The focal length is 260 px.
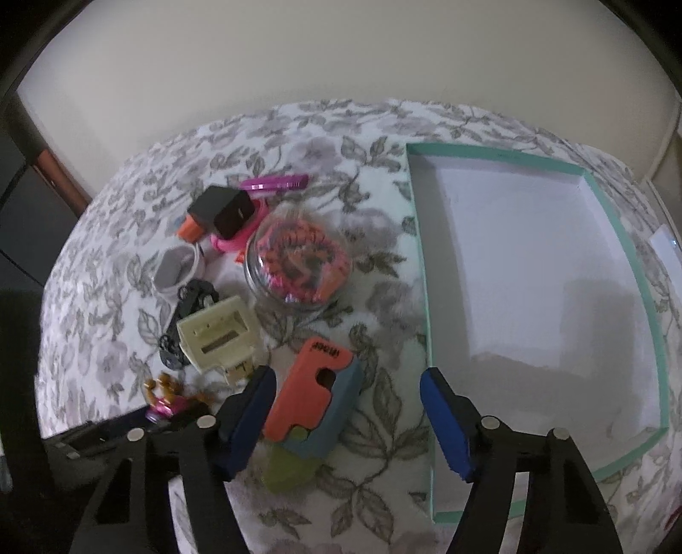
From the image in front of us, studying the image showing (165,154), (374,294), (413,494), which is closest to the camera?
(413,494)

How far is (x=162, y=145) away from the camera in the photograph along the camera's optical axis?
43.9 cm

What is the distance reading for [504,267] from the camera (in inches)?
6.83

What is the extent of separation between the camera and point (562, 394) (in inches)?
4.94

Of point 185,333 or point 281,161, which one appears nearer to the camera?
point 185,333

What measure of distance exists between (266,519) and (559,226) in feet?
1.117

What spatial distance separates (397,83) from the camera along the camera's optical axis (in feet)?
1.018

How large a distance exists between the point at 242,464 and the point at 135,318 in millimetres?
238

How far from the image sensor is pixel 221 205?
0.189m

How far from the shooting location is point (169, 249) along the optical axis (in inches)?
8.01

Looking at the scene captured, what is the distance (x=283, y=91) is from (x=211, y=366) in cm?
48.0

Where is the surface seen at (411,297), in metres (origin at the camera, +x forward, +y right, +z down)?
(0.178, 0.045, -0.002)

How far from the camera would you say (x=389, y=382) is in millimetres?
156

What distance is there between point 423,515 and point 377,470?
0.146 ft

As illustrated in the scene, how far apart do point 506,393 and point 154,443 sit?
18.4cm

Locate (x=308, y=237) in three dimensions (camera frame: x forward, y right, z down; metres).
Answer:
(0.165, -0.024, -0.040)

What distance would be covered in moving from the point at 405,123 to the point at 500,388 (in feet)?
1.044

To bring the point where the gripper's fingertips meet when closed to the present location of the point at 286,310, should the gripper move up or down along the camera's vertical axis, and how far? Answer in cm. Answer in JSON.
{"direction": "up", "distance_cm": 3.1}

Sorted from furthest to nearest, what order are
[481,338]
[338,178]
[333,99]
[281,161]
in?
[333,99], [281,161], [338,178], [481,338]

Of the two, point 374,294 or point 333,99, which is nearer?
point 374,294

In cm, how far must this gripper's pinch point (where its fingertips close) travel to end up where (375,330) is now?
5.0

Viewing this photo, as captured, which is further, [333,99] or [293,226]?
[333,99]

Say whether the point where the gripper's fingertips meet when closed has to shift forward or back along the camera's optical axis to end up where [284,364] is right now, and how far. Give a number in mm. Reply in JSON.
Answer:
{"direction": "forward", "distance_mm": 41}

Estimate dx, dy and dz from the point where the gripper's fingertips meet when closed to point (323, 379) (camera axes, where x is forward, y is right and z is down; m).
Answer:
(0.017, -0.014, 0.009)

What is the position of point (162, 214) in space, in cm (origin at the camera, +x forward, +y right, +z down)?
(28.2, -25.2, -11.8)

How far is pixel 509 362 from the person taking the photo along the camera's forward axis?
14.5 centimetres

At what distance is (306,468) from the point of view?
0.424 ft
